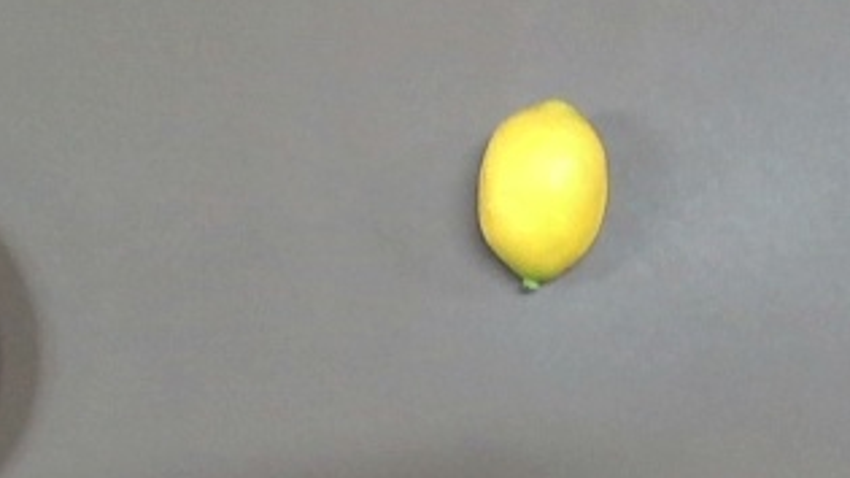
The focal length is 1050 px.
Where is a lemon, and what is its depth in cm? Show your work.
Location: (541, 174)
Endpoints: (542, 103), (542, 284)
Apparent span = 284 - 103 = 181 px
Real span ~ 8.9 cm
Depth = focal length * real span / apparent span = 1050 * 8.9 / 181 = 51.6 cm
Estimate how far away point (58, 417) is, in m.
0.56
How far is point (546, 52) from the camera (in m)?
0.55
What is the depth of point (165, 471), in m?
0.56
